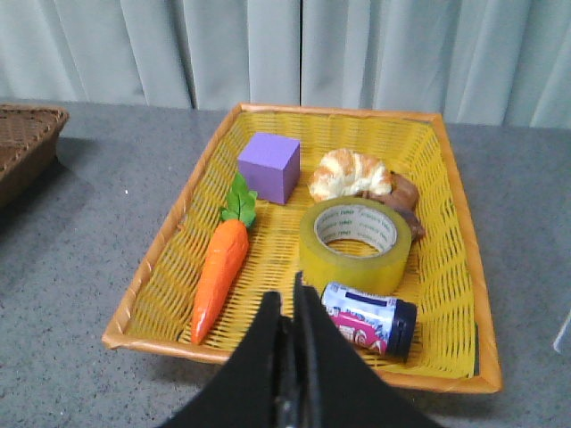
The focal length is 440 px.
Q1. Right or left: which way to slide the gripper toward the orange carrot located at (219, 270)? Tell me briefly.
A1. From what I can see, left.

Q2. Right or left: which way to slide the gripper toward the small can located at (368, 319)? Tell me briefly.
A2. From what I can see, right.

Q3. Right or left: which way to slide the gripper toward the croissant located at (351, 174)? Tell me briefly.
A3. From what I can see, right.

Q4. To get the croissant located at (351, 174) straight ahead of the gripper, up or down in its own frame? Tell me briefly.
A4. The gripper should go down.

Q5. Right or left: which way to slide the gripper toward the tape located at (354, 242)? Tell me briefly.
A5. From what I can see, right.

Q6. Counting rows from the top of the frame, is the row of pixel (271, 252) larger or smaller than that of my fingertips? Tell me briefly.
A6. The row number is smaller for pixel (271, 252).

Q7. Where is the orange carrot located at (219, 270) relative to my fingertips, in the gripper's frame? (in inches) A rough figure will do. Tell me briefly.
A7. You'd move 3 inches left, 5 inches down and 11 inches forward.

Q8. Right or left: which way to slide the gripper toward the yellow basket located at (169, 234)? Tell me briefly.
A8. From what I can see, left.

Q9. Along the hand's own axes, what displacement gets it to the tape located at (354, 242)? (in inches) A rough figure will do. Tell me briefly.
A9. Shift 3 inches right, 6 inches down and 14 inches forward.

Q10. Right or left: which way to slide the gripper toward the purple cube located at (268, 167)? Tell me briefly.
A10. From what I can see, left.

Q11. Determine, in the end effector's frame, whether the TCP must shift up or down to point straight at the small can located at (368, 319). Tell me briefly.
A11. Go down.

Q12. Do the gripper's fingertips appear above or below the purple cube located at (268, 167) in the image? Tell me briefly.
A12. The gripper's fingertips appear below the purple cube located at (268, 167) in the image.

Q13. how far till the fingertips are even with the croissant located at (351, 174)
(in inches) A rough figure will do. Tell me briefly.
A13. Around 16 inches forward.

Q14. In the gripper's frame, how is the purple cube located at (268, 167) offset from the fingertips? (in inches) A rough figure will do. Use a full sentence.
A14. It's 1 inch left, 3 inches down and 15 inches forward in the gripper's frame.

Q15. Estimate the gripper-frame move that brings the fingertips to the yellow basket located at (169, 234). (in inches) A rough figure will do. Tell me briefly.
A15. You'd move 5 inches left, 4 inches down and 12 inches forward.

